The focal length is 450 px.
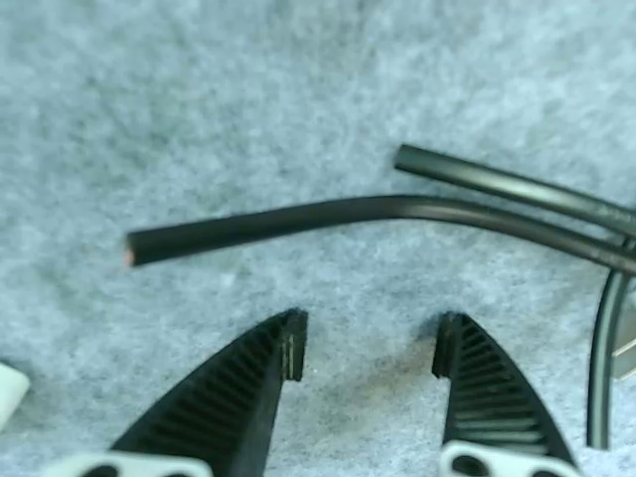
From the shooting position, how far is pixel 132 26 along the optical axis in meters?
0.123

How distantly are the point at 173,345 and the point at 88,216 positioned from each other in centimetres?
6.1

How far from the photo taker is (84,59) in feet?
0.415

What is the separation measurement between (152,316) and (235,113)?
0.085 m

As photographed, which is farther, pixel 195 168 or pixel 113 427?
pixel 113 427

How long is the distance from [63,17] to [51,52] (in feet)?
0.034

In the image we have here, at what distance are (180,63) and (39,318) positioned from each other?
11.4 cm

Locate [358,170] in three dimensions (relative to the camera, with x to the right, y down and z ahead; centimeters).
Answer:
(1.0, -2.3, 14.7)

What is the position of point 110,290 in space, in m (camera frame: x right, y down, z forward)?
(-0.080, 0.019, 0.165)

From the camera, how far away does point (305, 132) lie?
0.140 meters

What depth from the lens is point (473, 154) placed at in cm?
14.6

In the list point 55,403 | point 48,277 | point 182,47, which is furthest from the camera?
point 55,403

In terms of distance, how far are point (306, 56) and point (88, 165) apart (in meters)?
0.076

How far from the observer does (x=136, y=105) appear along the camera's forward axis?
0.438 ft

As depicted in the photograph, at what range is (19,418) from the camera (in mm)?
196

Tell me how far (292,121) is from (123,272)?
82 mm

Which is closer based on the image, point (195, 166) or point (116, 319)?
point (195, 166)

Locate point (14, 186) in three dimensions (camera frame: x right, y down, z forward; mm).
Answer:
(-101, -17, 144)

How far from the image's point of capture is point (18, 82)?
0.129 metres

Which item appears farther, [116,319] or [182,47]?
[116,319]

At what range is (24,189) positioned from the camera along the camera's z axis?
0.144 metres

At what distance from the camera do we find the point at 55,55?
126mm

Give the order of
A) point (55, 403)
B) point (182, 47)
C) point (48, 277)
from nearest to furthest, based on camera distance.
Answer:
point (182, 47) < point (48, 277) < point (55, 403)
